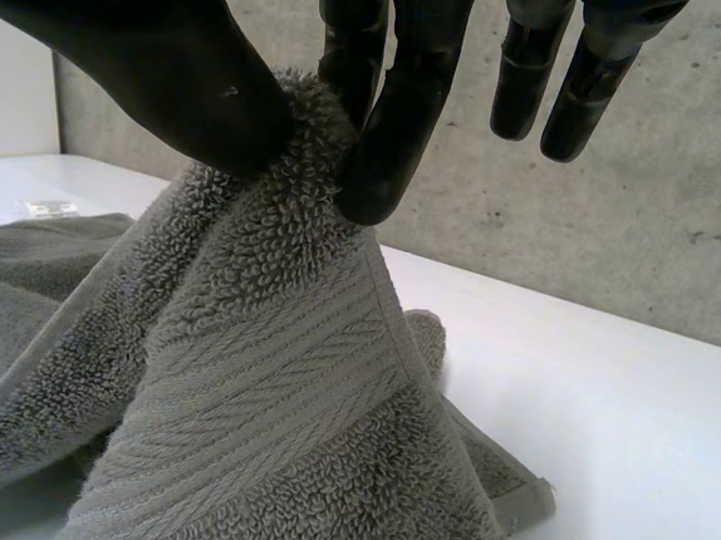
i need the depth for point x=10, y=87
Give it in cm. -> 78.7 cm
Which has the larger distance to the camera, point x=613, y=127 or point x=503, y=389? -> Point x=613, y=127
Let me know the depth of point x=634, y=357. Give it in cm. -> 46.9 cm
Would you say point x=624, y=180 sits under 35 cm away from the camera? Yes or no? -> No
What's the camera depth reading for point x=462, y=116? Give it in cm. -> 56.8 cm
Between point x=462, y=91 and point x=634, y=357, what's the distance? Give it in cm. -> 33.6 cm
